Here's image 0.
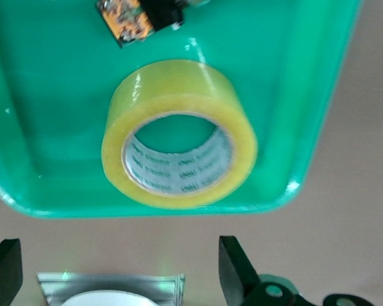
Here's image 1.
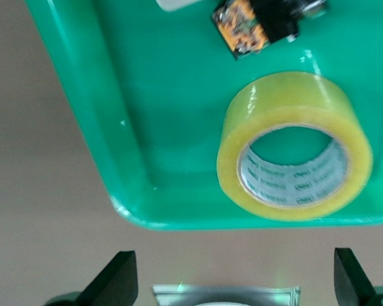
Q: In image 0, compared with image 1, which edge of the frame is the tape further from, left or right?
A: Right
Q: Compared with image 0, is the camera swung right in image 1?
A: No
